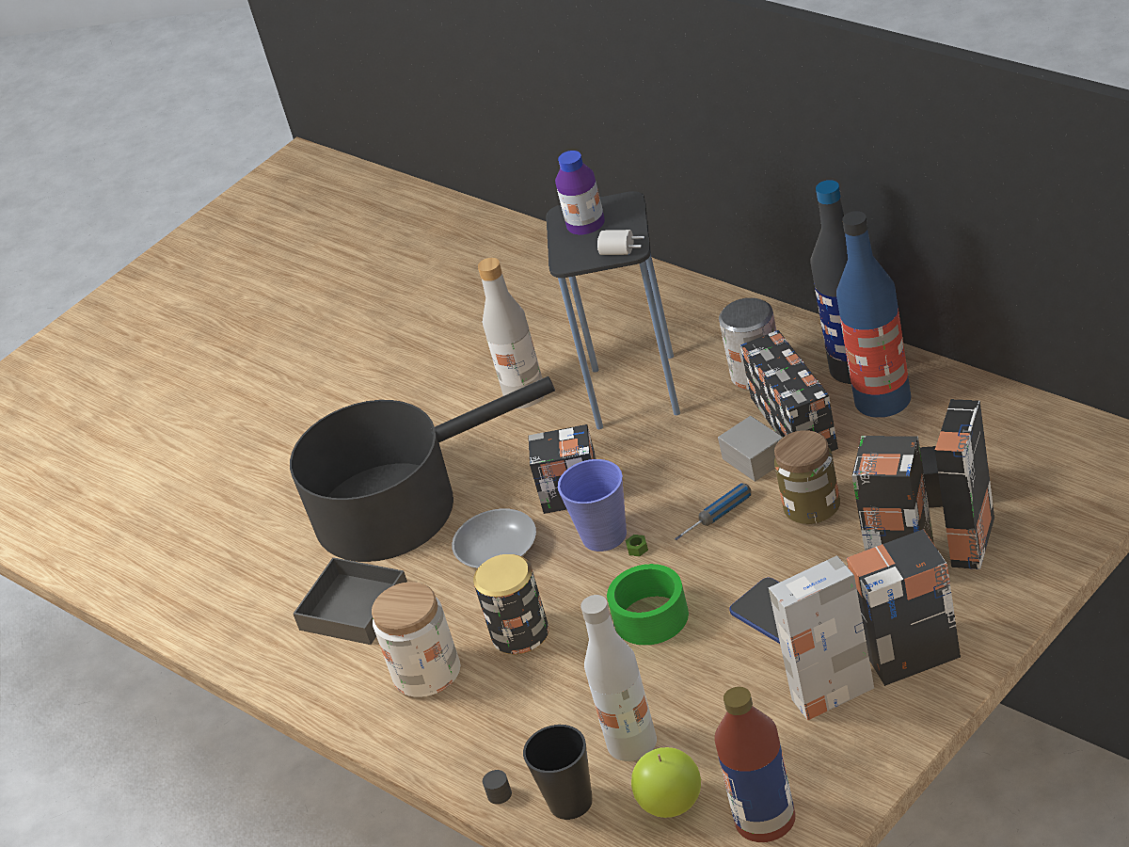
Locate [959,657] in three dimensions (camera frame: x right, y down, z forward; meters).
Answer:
(0.466, 0.276, 2.851)

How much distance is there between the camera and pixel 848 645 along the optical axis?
278.4 cm

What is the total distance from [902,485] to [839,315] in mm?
411

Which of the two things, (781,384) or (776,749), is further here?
(781,384)

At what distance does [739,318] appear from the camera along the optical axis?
3.256 metres

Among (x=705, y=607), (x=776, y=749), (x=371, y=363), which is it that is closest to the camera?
(x=776, y=749)

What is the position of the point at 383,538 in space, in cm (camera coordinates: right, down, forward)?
(-23.8, 15.2, 317.3)

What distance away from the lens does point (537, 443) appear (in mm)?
3175

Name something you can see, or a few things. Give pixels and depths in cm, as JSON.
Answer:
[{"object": "box", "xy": [821, 637], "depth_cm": 275.9}, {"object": "bottle", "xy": [616, 685], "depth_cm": 275.5}]

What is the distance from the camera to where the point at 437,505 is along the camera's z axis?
320.0 centimetres

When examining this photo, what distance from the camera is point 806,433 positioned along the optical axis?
3.057 m

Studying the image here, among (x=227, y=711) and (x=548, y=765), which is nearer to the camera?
(x=548, y=765)

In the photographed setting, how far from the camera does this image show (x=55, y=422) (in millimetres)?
3584

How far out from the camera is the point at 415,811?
3773mm

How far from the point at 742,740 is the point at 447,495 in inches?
29.62

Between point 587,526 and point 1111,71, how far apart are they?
2303 mm

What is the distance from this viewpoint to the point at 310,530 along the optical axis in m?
3.274

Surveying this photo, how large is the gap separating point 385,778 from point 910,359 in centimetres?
94.3
